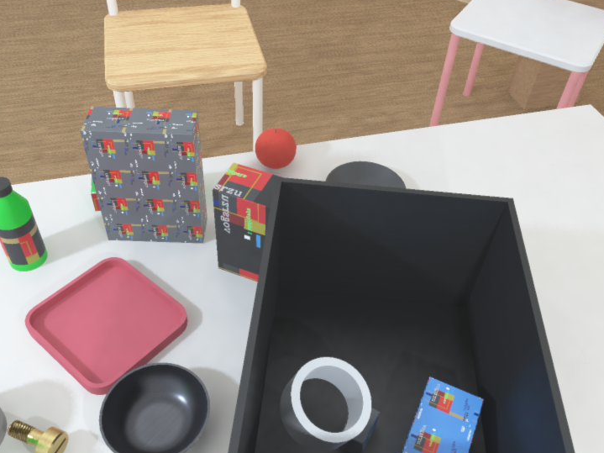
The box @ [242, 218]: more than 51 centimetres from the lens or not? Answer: Yes
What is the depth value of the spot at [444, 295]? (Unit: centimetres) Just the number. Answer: 89.6
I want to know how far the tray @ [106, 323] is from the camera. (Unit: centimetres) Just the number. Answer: 85.8
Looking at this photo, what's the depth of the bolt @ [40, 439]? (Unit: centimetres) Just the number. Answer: 70.2
